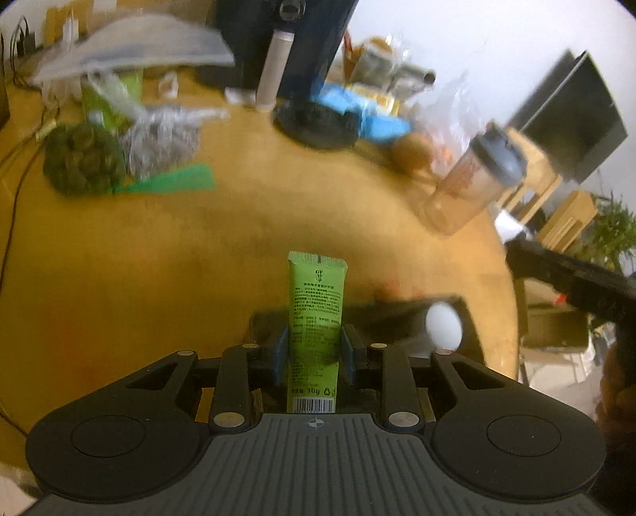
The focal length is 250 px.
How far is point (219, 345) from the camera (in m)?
0.156
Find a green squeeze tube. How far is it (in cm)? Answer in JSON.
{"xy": [317, 283], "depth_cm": 12.2}
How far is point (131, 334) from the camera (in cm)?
12.8
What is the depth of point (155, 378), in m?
0.070
